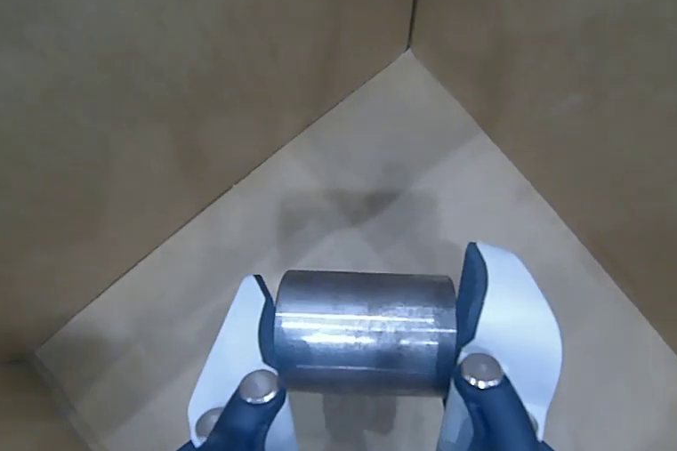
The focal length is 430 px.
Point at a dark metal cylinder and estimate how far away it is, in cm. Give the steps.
Pixel: (363, 330)
Opposite edges: (356, 393), (360, 272)
Apparent size = √((360 − 356)² + (393 − 272)²) = 121 px
True size ≈ 3.2 cm
Distance = focal length × true size / apparent size = 430 × 3.2 / 121 = 11.4 cm
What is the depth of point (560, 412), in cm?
19.9
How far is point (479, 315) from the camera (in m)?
0.098
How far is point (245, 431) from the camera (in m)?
0.080
